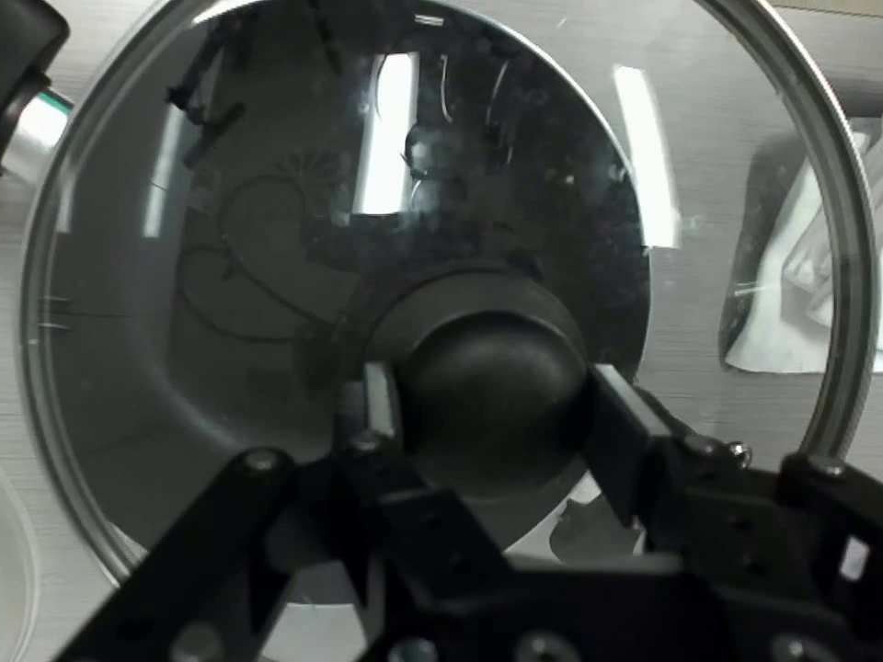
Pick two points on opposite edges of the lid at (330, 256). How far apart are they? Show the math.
Real size ≈ 24.3 cm
Edges: (22, 310), (858, 165)
Size in the image = √((858 − 22)² + (310 − 165)²) = 848 px
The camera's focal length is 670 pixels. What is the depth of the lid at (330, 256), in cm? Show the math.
Depth = focal length × real size ÷ size in the image = 670 × 24.3 ÷ 848 = 19.2 cm
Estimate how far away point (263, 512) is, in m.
0.104
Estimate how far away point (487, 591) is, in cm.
8.3
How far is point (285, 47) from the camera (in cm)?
18.1
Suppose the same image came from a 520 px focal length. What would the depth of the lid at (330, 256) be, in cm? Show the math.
Depth = focal length × real size ÷ size in the image = 520 × 24.3 ÷ 848 = 14.9 cm
